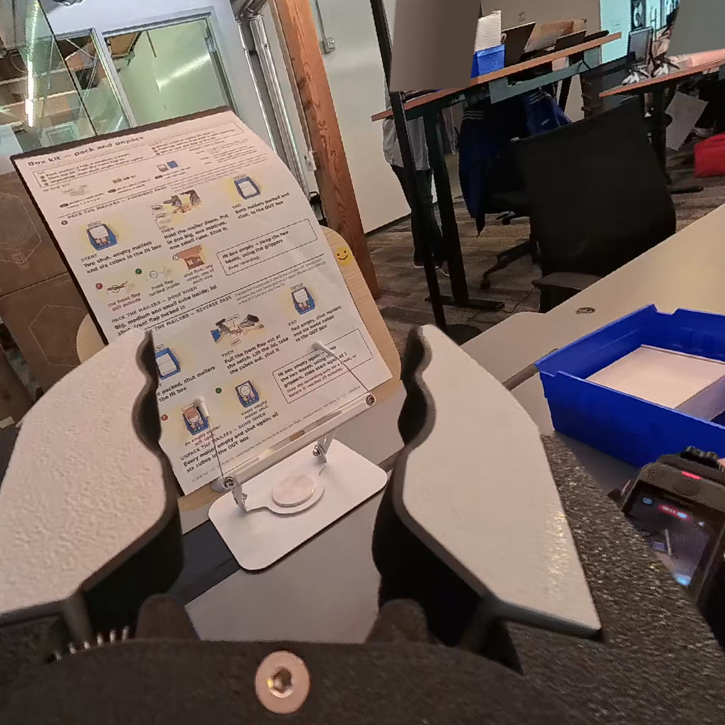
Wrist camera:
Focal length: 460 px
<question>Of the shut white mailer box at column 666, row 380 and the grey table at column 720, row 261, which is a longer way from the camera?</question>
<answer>I think the grey table.</answer>
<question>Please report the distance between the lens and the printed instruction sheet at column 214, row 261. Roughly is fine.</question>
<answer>I'd estimate 494 millimetres.</answer>
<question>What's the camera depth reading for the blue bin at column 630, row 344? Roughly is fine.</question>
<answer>Close to 704 millimetres.</answer>
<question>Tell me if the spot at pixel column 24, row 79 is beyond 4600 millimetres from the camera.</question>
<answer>No.</answer>
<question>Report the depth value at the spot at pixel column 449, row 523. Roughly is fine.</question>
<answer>Roughly 75 millimetres.</answer>
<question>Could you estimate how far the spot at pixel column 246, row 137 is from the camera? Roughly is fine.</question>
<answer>It's about 573 millimetres away.</answer>
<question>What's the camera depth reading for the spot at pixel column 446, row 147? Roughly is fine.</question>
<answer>Estimated at 3344 millimetres.</answer>
